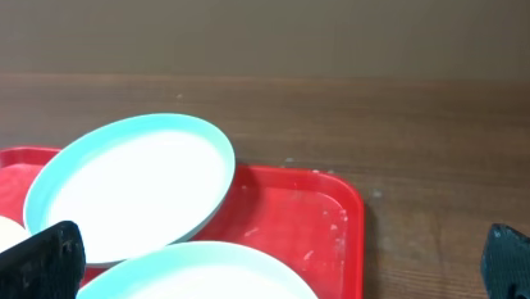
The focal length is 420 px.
Ignoring sideways offset, the red tray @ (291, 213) is ahead of the fingertips along the gripper's axis by 216 millimeters.
